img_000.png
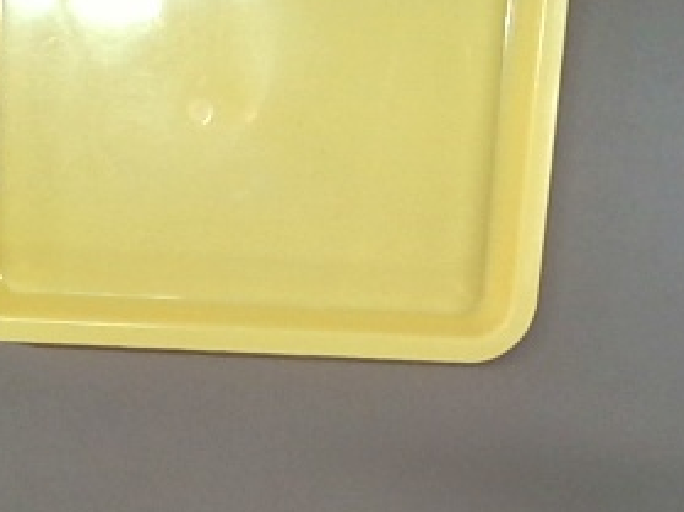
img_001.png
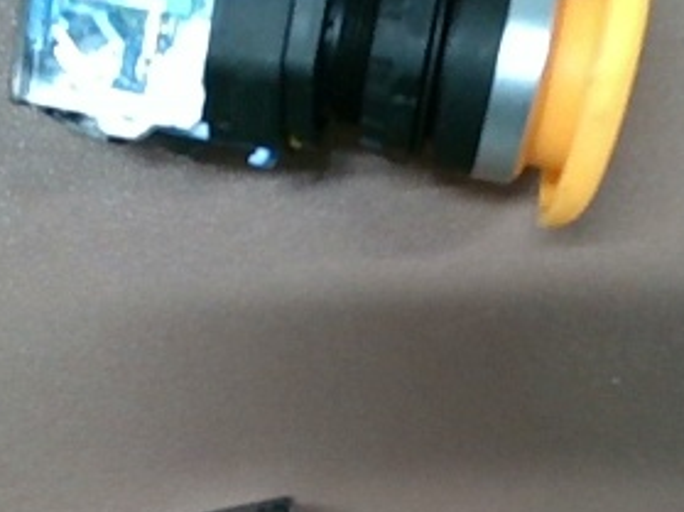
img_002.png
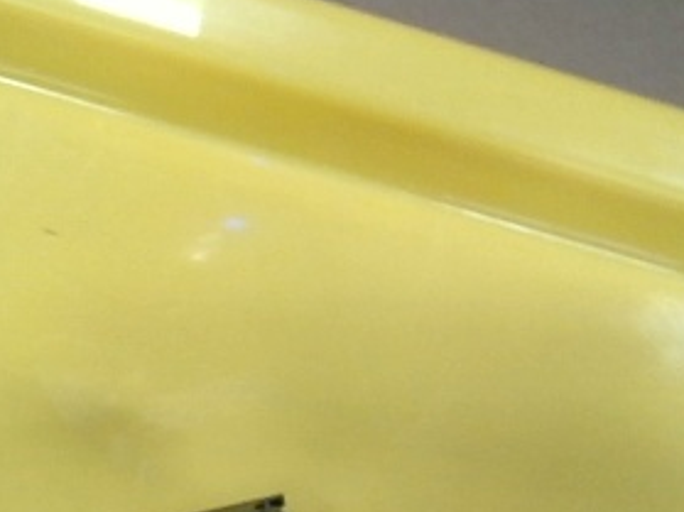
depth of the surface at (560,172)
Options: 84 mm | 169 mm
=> 169 mm
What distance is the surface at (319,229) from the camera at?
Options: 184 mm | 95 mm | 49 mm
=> 184 mm
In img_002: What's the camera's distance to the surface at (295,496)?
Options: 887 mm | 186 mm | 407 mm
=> 186 mm
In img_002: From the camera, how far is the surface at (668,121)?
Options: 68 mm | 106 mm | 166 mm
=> 166 mm
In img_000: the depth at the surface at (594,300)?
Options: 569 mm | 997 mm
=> 569 mm
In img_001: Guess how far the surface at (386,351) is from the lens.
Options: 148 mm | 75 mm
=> 148 mm
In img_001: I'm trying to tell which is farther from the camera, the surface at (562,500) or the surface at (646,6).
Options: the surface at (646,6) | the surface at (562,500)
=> the surface at (562,500)
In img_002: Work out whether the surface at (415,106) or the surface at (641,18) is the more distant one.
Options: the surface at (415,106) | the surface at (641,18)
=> the surface at (641,18)
